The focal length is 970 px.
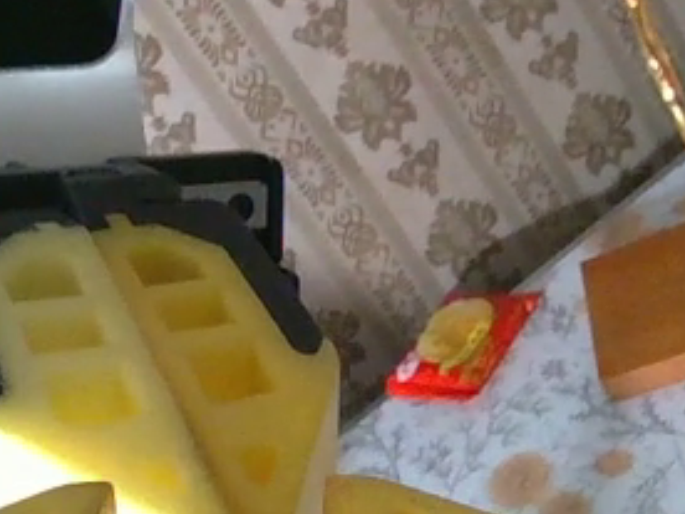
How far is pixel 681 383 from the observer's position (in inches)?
23.20

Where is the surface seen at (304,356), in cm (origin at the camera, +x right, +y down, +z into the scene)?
(-0.5, 1.3, 13.1)

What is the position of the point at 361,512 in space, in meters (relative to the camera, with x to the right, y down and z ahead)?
(0.001, 0.021, 0.085)

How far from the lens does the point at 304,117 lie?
728 millimetres

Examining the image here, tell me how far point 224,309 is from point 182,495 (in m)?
0.04

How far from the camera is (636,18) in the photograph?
0.54m

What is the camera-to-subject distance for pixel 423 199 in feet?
2.57

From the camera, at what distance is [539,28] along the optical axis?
776 mm

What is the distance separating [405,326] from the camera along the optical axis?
0.81 metres

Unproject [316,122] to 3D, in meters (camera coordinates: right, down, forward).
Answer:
(-0.020, -0.102, 0.733)

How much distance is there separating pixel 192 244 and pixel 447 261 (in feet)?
2.19

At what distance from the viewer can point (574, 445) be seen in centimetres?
59.6

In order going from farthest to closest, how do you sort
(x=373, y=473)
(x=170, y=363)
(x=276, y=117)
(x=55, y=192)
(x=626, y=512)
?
(x=276, y=117) → (x=373, y=473) → (x=626, y=512) → (x=55, y=192) → (x=170, y=363)

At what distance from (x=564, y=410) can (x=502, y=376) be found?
63 mm

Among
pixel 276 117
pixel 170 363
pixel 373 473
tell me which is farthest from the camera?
pixel 276 117

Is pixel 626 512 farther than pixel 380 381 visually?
No

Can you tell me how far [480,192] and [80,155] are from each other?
0.64 meters

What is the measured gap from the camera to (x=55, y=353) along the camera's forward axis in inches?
4.70

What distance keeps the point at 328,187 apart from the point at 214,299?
61.7 centimetres

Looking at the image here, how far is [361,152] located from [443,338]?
0.15m

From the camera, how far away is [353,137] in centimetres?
74.7

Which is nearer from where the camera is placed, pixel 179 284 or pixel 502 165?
pixel 179 284

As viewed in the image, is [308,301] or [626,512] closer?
[626,512]
